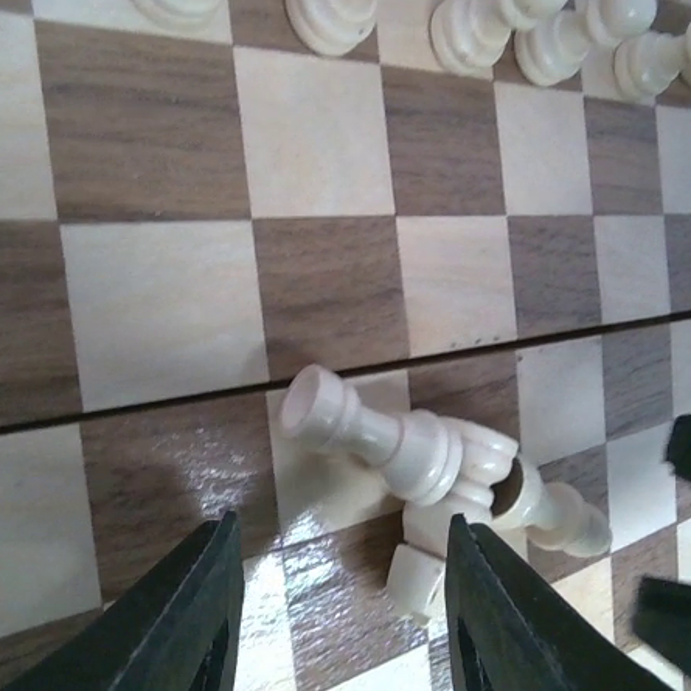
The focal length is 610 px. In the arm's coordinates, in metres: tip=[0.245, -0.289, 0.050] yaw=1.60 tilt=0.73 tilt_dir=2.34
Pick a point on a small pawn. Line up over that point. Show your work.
Small pawn: pixel (552, 52)
Spot straight below the gripper: (296, 528)
Offset right in the image ~ 0.057 m
Offset up in the image ~ 0.097 m
Image right, in the arm's axes = (cos(yaw), sin(yaw)) = (cos(1.60), sin(1.60)) = (-0.029, 1.000)
Image up, in the arm's axes = (-sin(yaw), cos(yaw)) = (-1.000, -0.029)
Move = offset right * image right + offset up * image up = 0.057 * (-0.029, 1.000) + 0.097 * (-1.000, -0.029) = (-0.099, 0.054) m
Goal = tip + move = (0.245, -0.289) + (-0.099, 0.054) = (0.146, -0.235) m
Length of the move = sqrt((-0.099)**2 + 0.054**2) = 0.113 m
Lined up before moving (within 0.02 m)? 0.113 >= 0.02, so no
